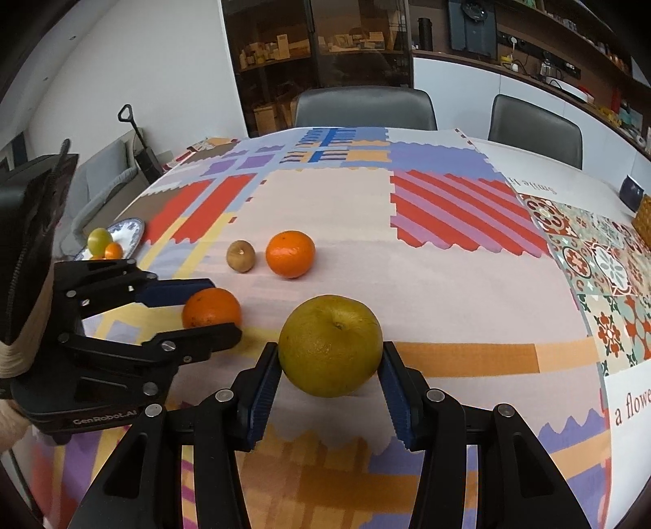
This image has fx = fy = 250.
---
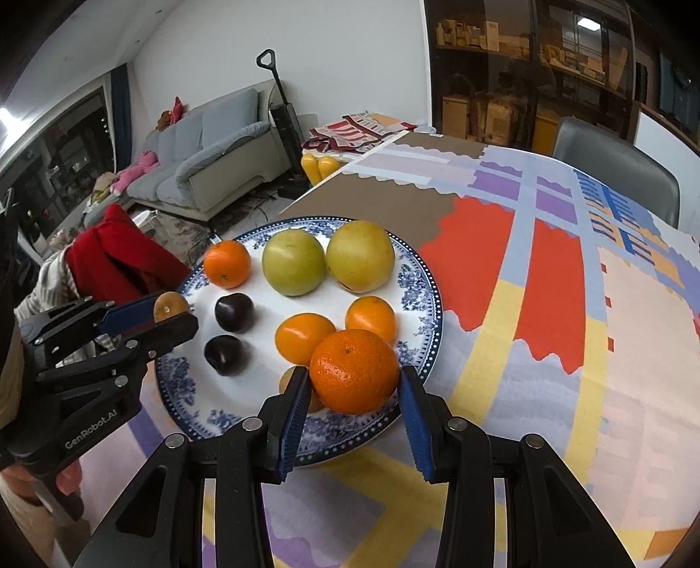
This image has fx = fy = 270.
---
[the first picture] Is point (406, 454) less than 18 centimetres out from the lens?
Yes.
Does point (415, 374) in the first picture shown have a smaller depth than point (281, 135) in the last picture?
Yes.
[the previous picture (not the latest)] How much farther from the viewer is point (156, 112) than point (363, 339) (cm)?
Around 112.7 centimetres.
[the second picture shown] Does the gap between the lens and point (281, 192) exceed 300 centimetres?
No.
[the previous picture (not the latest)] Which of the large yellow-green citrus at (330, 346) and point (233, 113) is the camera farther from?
Point (233, 113).
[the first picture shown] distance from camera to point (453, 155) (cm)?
Around 37.4 centimetres.
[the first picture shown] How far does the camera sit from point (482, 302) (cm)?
Around 17.1 centimetres.
